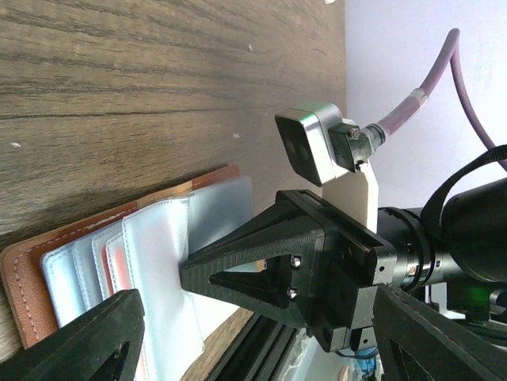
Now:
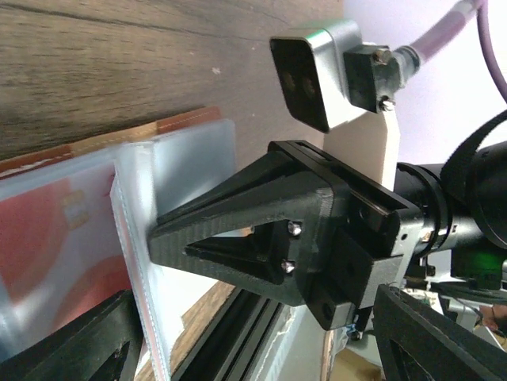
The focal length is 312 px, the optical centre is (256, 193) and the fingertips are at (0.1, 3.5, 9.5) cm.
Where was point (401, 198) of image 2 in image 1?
[379, 238]
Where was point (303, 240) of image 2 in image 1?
[303, 270]
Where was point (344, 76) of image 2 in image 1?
[330, 145]
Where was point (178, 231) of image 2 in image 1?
[204, 264]
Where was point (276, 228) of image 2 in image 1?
[281, 263]
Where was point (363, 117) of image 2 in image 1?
[347, 175]
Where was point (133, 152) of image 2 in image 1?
[175, 204]
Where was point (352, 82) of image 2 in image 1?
[336, 149]
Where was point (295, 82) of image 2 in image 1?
[294, 148]
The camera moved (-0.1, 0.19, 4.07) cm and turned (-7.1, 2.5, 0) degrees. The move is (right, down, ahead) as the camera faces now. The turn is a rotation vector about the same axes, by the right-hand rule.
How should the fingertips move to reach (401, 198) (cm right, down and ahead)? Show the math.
In image 1: (379, 238)
Lens distortion: small
With the camera's turn undone = (379, 238) rotated by (7.1, -2.5, 0) degrees = (362, 199)
Shift in x = 362 − 401 = -39 px
Pixels from centre = 362 − 256 = 106 px
Depth = (focal length × move right − pixels from centre × move ahead) / shift = (312 × (-0.1) − 106 × 4.07) / (-39) = (-31.2 − 431.42) / (-39) = -462.62 / (-39) = 11.9 cm
Right of the camera = (x − centre x) × depth / focal length = (401 − 256) × 11.9 / 312 = 5.5 cm
Down from the camera = (y − centre y) × depth / focal length = (198 − 193) × 11.9 / 312 = 0.2 cm
From the fingertips = (right, down, depth) − fingertips = (5.5, 0.2, 11.9) − (0.1, 3.5, 9.5) = (5.4, -3.3, 2.4) cm
Between the fingers? no
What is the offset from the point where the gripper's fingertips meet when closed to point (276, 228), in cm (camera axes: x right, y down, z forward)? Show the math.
In image 1: (281, 263)
Lens distortion: small
With the camera's turn undone = (281, 263) rotated by (7.1, -2.5, 0) degrees = (267, 223)
Shift in x = 267 − 276 = -9 px, too small to triangulate
Depth ≈ 15.0 cm
Right of the camera = (x − centre x) × depth / focal length = (276 − 256) × 15.0 / 312 = 1.0 cm
Down from the camera = (y − centre y) × depth / focal length = (228 − 193) × 15.0 / 312 = 1.7 cm
From the fingertips = (right, down, depth) − fingertips = (1.0, 1.7, 15.0) − (0.1, 3.5, 9.5) = (0.9, -1.8, 5.5) cm
Between the fingers? no
